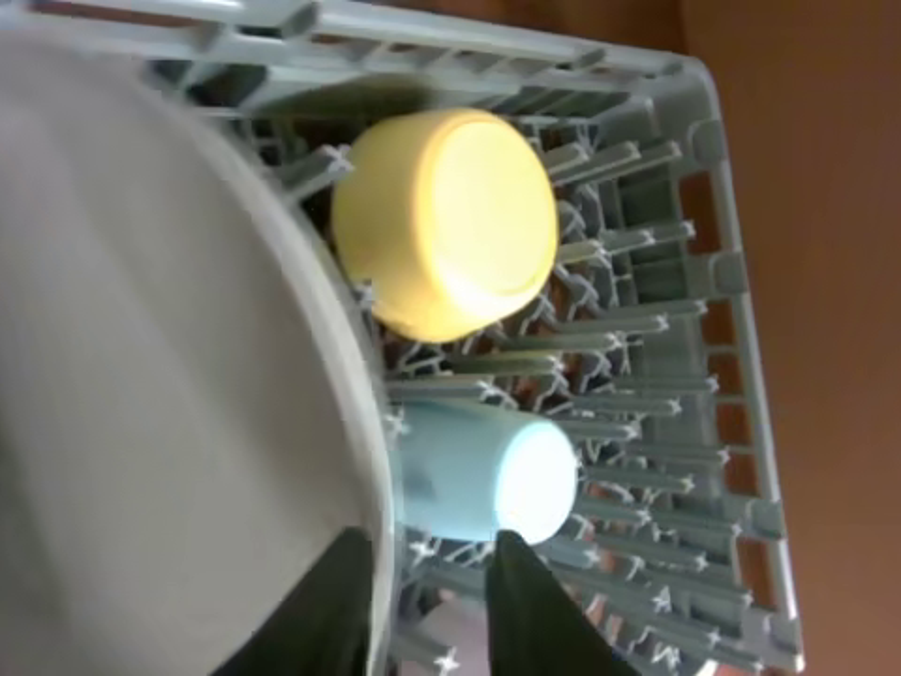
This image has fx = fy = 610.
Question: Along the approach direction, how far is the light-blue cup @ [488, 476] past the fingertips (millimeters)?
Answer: 142 millimeters.

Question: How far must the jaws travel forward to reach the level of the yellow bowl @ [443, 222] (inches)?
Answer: Roughly 7.4 inches.

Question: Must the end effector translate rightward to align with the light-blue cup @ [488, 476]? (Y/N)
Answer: Y

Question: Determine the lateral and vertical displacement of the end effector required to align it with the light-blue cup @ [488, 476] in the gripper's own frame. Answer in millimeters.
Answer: Right by 26 millimeters, then down by 92 millimeters.

